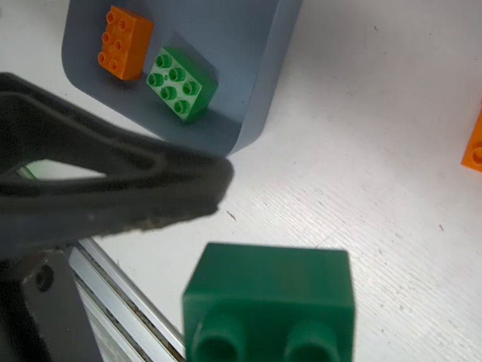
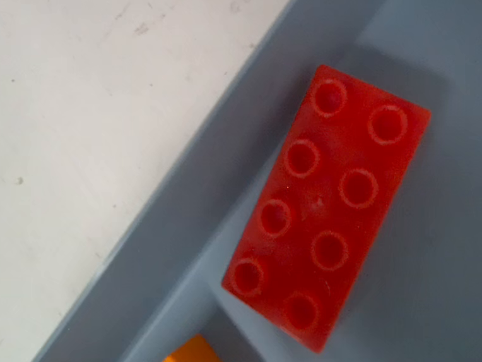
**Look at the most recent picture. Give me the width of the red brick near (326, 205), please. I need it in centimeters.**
3.1

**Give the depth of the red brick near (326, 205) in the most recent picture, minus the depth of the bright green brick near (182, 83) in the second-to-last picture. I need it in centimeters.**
-20.3

